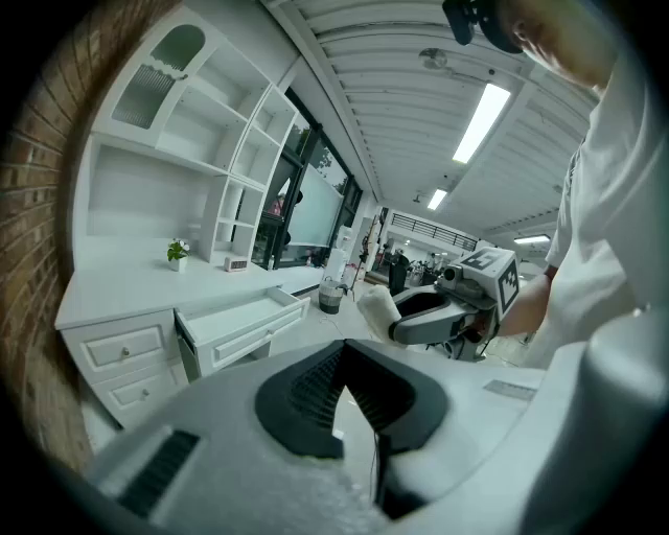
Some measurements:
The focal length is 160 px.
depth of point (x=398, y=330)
0.5 feet
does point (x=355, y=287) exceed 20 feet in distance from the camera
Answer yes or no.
No
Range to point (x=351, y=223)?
14.3 feet
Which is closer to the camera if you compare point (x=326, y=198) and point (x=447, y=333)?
Point (x=447, y=333)
